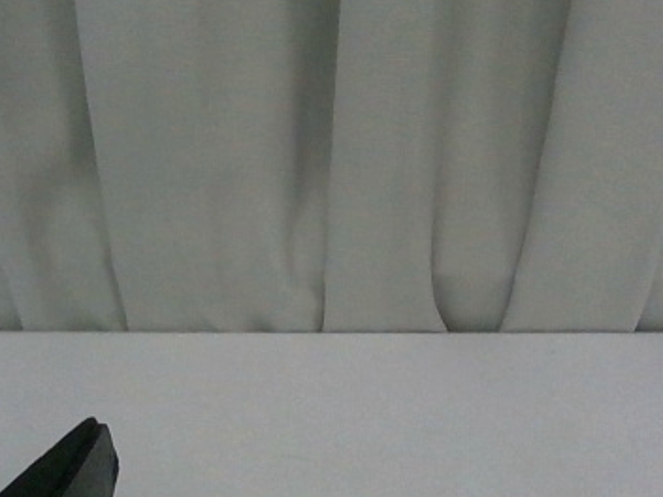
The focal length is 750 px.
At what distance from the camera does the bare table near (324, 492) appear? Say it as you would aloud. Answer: Four hundred nineteen millimetres.
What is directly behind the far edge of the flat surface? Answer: A hanging grey curtain is directly behind the far edge.
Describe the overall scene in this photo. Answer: A plain, pale flat surface fills the lower part of the view, with nothing resting on it that can be seen. Behind it hangs a greyish curtain with vertical folds. A dark, pointed piece, probably part of the gripper, pokes in at the lower left corner.
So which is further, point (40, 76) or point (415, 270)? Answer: Point (415, 270).
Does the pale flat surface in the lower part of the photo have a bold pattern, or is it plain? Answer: It is plain, with no bold pattern on it.
